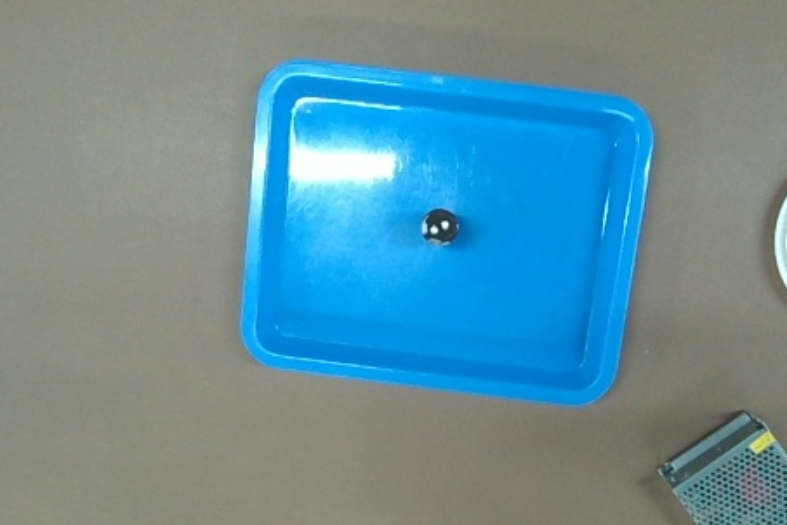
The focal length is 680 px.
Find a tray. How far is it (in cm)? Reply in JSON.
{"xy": [271, 242], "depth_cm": 59.6}
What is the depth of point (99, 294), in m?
0.623
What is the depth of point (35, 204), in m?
0.611
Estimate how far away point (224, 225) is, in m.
0.609
